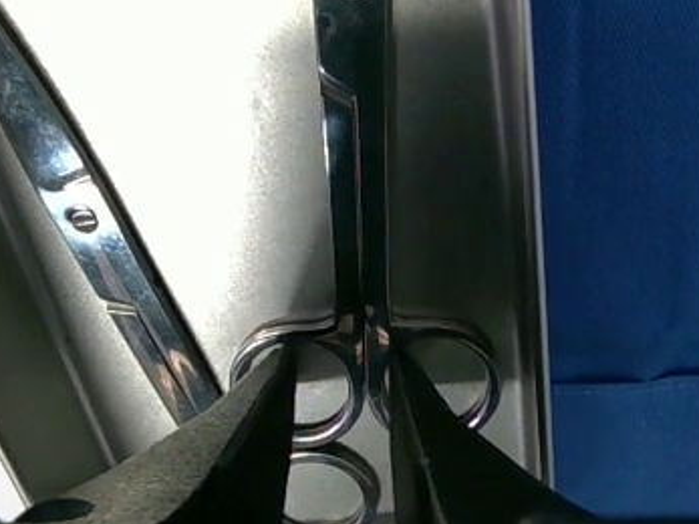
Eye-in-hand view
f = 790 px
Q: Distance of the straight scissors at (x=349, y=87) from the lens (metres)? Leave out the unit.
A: 0.124
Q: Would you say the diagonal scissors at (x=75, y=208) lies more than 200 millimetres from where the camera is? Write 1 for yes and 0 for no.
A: 0
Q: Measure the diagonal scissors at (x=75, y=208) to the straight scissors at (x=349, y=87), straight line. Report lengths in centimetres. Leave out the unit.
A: 5.2
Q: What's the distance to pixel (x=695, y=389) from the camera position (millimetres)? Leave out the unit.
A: 151
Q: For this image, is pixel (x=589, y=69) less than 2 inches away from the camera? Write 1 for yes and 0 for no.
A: 0
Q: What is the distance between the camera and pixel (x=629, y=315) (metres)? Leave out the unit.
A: 0.144
